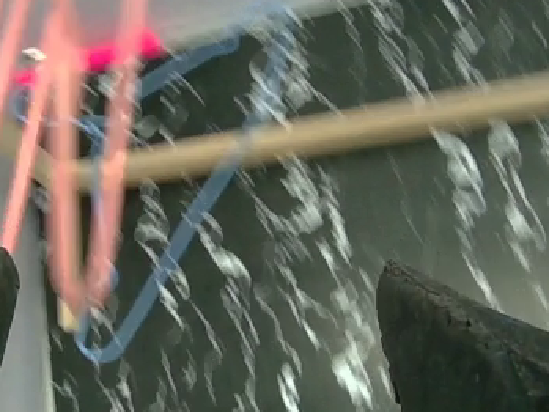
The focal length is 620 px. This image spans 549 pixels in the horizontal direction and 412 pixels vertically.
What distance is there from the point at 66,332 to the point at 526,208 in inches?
16.26

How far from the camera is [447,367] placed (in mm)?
111

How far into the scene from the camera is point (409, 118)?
53.3 cm

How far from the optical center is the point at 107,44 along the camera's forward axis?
62.8 centimetres

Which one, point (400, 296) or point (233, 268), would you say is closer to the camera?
point (400, 296)

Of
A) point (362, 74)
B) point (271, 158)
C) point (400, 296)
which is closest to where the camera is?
point (400, 296)

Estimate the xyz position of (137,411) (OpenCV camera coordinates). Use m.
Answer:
(-0.116, 0.175, 0.518)

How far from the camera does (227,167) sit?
56.7cm

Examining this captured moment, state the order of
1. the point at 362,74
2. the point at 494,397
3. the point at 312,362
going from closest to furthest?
1. the point at 494,397
2. the point at 312,362
3. the point at 362,74

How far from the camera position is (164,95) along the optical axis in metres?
0.608

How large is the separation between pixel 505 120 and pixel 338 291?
0.209 metres

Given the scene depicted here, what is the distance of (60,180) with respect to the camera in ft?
1.808

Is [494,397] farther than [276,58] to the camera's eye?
No

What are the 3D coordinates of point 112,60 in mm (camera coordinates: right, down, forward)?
(-168, -151, 623)

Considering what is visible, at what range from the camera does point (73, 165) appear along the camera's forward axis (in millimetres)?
565

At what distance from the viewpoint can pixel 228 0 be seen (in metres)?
0.606

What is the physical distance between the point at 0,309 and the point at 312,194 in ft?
1.447

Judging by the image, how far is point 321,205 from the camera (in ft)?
1.840

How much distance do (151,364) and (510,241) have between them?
12.59 inches

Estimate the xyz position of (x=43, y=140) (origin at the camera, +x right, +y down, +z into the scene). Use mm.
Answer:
(-232, -66, 598)

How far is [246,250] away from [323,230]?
7.0 centimetres

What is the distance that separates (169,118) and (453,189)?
10.65 inches

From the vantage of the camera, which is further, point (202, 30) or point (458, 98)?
point (202, 30)
